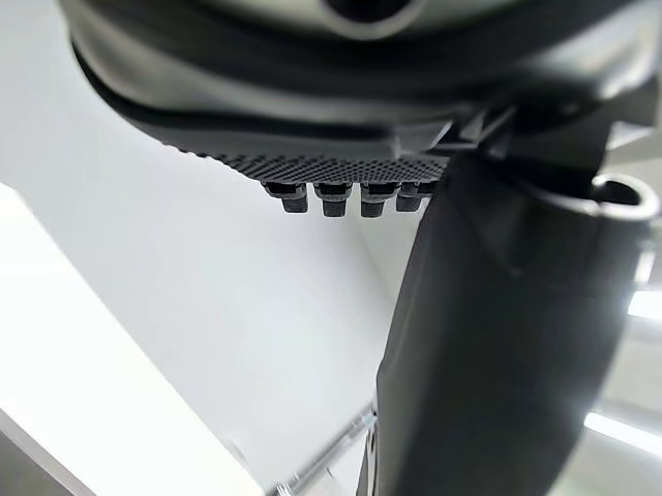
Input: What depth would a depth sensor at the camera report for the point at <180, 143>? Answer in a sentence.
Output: The point at <180, 143> has a depth from the camera of 6.1 centimeters.
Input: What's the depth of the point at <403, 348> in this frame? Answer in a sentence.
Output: Relative to the camera, the point at <403, 348> sits at a depth of 6.9 centimeters.
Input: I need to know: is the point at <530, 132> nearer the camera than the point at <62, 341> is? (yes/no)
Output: yes
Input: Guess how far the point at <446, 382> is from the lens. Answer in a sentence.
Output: The picture puts the point at <446, 382> at a depth of 6.0 centimeters.
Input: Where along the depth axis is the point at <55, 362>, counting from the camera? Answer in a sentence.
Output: The point at <55, 362> has a depth from the camera of 46.3 centimeters.
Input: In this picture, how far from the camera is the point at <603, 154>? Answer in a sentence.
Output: The range from the camera to the point at <603, 154> is 5.0 centimeters.
